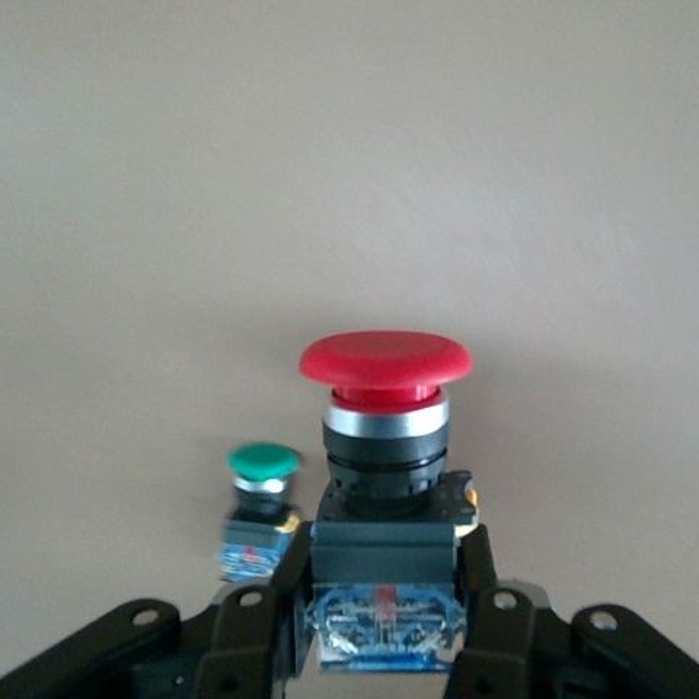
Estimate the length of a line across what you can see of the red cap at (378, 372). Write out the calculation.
True span ≈ 3.8 cm
Endpoints: (302, 372), (468, 372)
Apparent span = 468 − 302 = 166 px
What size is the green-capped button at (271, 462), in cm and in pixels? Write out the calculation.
True span ≈ 3.9 cm
Endpoints: (229, 462), (297, 462)
Apparent span = 297 − 229 = 68 px
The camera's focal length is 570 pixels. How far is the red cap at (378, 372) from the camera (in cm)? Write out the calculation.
Distance = focal length × true span / apparent span = 570 × 3.8 / 166 = 13.0 cm
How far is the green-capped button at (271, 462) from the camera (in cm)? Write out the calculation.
Distance = focal length × true span / apparent span = 570 × 3.9 / 68 = 32.7 cm
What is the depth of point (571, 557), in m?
0.356
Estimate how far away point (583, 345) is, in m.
0.339
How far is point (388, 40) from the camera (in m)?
0.320
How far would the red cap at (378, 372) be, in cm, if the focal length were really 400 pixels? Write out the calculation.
Distance = focal length × true span / apparent span = 400 × 3.8 / 166 = 9.2 cm
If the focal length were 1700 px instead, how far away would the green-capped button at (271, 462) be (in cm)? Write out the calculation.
Distance = focal length × true span / apparent span = 1700 × 3.9 / 68 = 97.5 cm
